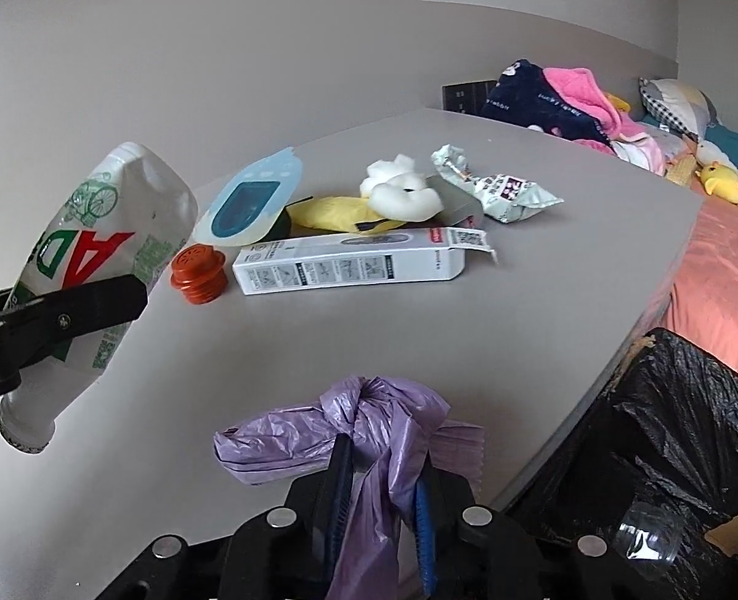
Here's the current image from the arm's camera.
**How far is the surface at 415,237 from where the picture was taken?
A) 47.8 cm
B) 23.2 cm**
B)

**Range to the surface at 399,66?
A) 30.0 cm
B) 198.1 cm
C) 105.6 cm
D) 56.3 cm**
D)

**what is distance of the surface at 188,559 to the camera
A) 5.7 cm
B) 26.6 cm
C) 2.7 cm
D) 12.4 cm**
A)

